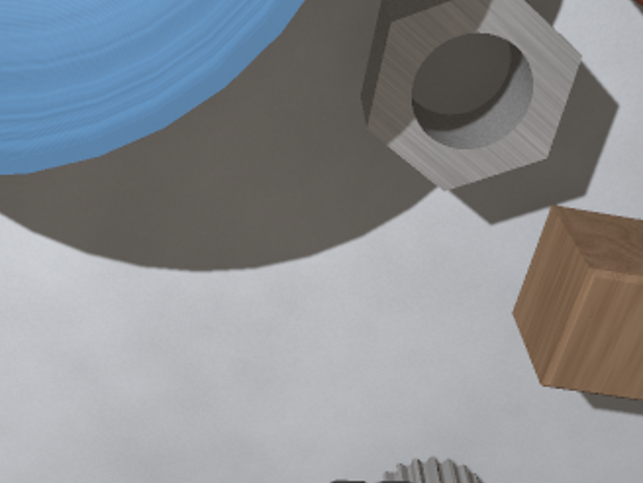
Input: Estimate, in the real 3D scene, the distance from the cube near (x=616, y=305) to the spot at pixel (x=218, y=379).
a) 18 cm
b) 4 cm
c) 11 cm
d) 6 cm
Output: c) 11 cm
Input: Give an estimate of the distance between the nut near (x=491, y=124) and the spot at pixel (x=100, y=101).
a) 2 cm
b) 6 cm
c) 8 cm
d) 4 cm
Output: c) 8 cm
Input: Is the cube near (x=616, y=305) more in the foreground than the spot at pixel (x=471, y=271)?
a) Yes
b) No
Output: a) Yes
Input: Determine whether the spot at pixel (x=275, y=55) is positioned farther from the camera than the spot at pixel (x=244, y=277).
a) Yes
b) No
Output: b) No
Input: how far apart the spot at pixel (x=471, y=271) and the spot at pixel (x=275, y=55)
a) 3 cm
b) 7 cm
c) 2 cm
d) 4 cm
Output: b) 7 cm
